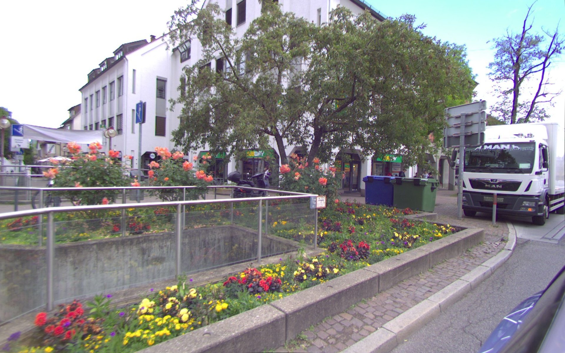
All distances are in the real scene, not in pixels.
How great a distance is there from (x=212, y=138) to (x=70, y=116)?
52.3 m

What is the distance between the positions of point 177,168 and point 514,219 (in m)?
11.0

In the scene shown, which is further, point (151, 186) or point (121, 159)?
point (121, 159)

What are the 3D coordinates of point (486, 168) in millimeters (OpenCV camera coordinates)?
(7018, -135, 9859)

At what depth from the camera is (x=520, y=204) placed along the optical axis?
9.15 metres

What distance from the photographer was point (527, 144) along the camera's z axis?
923 centimetres

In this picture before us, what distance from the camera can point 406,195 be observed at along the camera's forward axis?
9697 millimetres

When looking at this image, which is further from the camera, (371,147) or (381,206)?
(371,147)

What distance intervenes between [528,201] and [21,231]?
13192mm

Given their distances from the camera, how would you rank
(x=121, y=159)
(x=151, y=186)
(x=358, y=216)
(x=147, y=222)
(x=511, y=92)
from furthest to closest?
(x=511, y=92) > (x=358, y=216) > (x=121, y=159) > (x=147, y=222) > (x=151, y=186)

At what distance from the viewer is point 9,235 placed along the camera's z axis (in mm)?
5318

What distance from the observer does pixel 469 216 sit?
10.3 meters

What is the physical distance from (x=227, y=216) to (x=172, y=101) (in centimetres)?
371

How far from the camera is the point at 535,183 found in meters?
8.95

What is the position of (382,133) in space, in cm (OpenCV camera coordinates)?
(274, -99, 768)

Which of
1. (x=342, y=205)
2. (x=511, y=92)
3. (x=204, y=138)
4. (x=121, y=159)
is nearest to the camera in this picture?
(x=121, y=159)

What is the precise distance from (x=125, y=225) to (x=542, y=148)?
11882 mm

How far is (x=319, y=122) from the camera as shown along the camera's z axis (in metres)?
8.79

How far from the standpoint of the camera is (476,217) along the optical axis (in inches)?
398

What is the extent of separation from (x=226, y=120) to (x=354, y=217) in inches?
159

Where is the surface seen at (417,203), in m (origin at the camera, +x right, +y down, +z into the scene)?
(4.48, 0.94, 9.45)

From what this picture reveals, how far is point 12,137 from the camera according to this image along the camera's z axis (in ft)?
62.4
